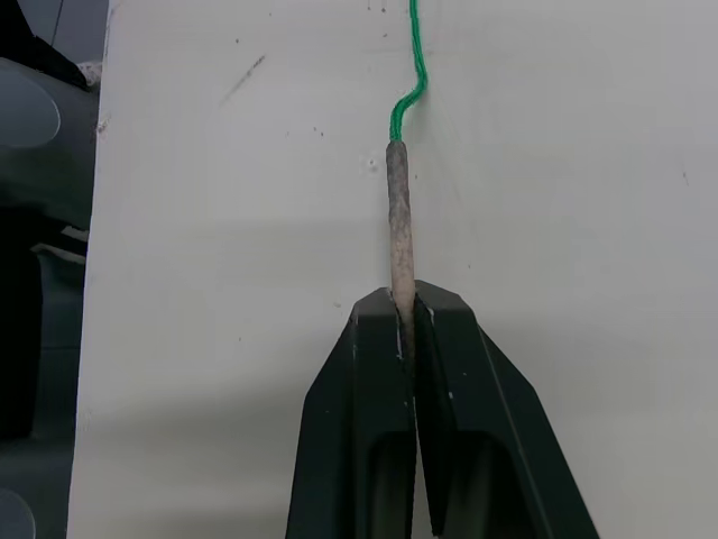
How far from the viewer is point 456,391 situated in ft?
0.21

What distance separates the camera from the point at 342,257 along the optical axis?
11.2 cm

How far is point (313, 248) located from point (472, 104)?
0.06 m

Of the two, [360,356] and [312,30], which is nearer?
[360,356]

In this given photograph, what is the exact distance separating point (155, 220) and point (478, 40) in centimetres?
10.4

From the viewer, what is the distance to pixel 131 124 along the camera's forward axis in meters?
0.12

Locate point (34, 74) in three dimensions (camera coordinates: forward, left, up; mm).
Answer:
(275, 205, 121)

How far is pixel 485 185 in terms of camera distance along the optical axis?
0.385 ft

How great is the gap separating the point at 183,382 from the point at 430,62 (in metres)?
0.11

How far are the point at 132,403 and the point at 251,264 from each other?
0.04m

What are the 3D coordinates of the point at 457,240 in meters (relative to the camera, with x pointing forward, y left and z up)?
(0.113, -0.025, 0.006)

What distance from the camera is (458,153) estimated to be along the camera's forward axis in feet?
0.39

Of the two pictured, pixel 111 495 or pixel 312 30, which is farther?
pixel 312 30

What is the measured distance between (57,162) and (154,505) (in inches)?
10.03

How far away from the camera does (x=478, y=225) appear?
114 mm

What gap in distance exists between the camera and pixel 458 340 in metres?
0.07

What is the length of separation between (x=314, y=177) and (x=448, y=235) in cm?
3.8

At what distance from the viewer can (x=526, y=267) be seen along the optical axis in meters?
0.11

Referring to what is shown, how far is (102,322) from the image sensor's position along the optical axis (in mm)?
106

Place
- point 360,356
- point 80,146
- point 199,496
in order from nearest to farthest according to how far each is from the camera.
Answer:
point 360,356
point 199,496
point 80,146

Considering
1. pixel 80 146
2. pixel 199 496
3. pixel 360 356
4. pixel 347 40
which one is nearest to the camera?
pixel 360 356

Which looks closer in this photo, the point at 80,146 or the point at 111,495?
the point at 111,495

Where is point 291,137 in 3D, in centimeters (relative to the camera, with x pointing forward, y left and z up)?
(12.1, 1.9, 3.5)
